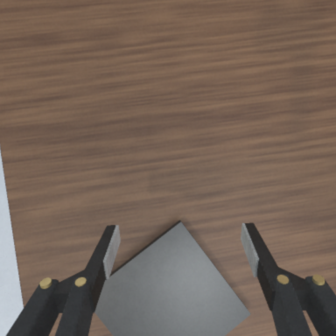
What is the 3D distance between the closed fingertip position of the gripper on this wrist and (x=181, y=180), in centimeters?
7.8

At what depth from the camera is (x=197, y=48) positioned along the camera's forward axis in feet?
0.771

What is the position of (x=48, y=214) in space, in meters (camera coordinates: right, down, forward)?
(-0.100, 0.039, 0.226)

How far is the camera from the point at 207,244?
23.4 cm

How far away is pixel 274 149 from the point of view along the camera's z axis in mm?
239

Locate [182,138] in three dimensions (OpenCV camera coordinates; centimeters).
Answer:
(1.3, -2.6, 23.4)

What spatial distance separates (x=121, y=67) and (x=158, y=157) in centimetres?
8.4

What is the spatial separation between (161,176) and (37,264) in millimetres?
127

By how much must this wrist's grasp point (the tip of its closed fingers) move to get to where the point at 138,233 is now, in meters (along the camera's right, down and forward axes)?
(-0.033, 0.018, 0.071)

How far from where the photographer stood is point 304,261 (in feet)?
0.785

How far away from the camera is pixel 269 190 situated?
23.8cm

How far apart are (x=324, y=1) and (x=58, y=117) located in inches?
10.31

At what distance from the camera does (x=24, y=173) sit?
226 mm

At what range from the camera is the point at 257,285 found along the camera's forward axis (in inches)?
9.32

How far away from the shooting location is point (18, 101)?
0.740 feet

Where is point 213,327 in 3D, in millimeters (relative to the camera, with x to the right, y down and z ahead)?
(38, 135, 225)

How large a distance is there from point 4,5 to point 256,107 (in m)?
0.230

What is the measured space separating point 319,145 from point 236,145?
0.078m

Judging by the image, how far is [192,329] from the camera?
0.224 metres

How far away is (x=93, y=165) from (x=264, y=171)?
15.1 centimetres
